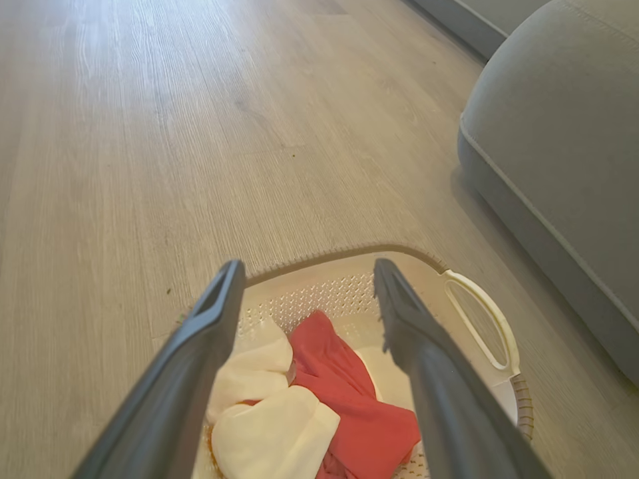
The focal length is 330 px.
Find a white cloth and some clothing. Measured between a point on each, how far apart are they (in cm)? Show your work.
White cloth: pixel (271, 436), depth ≈ 29.1 cm
Clothing: pixel (375, 438), depth ≈ 34.3 cm
Offset across the image ≈ 10.9 cm
Depth offset = 34.3 - 29.1 = 5.2 cm
Total distance = √(offset across the image² + depth offset²) = √(10.9² + 5.2²) = 12.1 cm
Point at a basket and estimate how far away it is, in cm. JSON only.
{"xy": [325, 283], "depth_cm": 37.6}
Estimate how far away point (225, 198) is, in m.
0.569
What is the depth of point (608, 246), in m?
0.390
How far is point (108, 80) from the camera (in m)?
0.723
